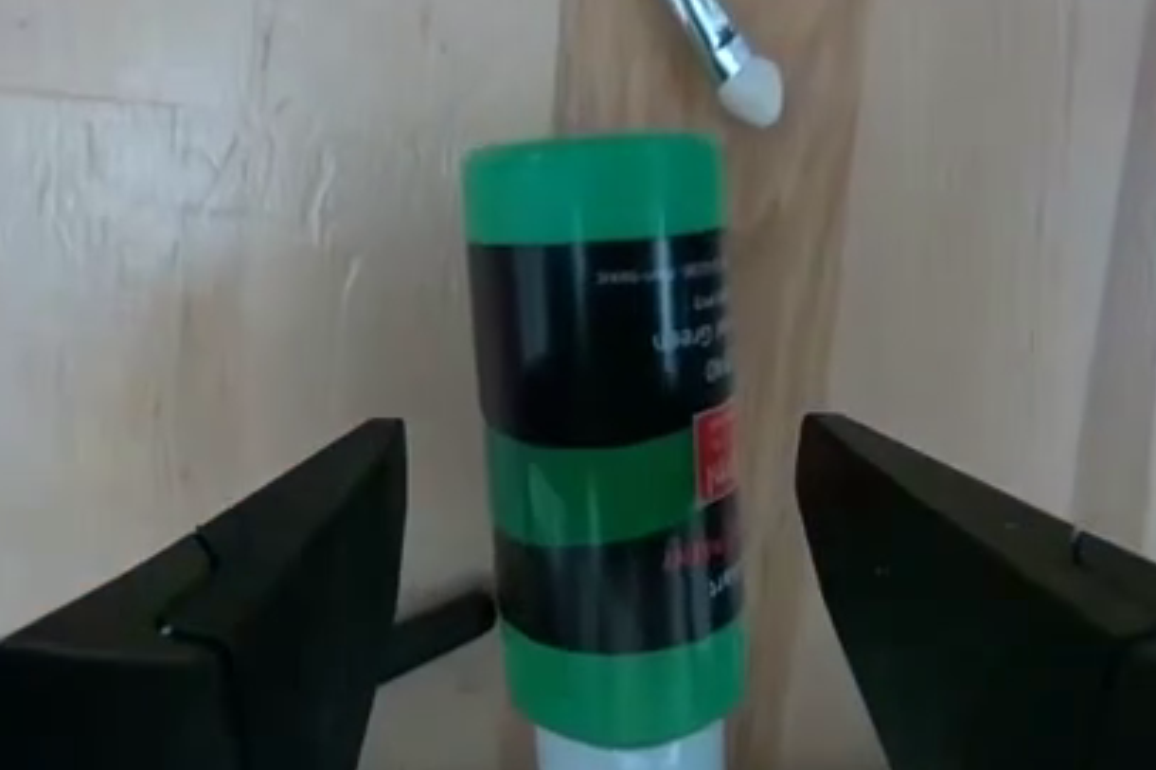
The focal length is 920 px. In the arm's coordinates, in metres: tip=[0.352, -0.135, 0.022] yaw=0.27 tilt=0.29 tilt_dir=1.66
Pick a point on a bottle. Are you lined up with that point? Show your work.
Bottle: at (609, 464)
Spot straight below the gripper: (619, 461)
Offset right in the picture ≈ -0.001 m
Offset up in the picture ≈ -0.001 m
Picture right, in the arm's axes = (cos(yaw), sin(yaw)) = (cos(0.27), sin(0.27)) = (0.964, 0.267)
Picture up, in the arm's axes = (-sin(yaw), cos(yaw)) = (-0.267, 0.964)
Move = offset right × picture right + offset up × picture up = -0.001 × (0.964, 0.267) + (-0.001) × (-0.267, 0.964) = (-0.001, -0.001) m
New position = tip + move = (0.352, -0.135) + (-0.001, -0.001) = (0.351, -0.136) m
Length of the move = √((-0.001)² + (-0.001)²) = 0.001 m
Lined up (within 0.02 m)? 0.001 < 0.02, so yes
